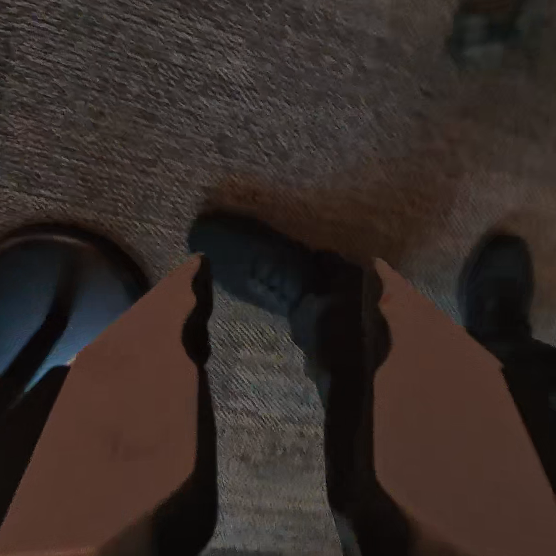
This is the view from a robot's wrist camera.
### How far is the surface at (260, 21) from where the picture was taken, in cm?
Looks like 63.6 centimetres.

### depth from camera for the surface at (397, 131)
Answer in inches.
Estimated at 27.4 inches.

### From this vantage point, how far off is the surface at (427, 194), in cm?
Depth: 72.5 centimetres.

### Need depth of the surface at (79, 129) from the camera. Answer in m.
I'd say 0.634 metres.

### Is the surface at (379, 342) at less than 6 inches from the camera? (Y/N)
Y

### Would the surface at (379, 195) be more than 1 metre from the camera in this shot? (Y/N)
N

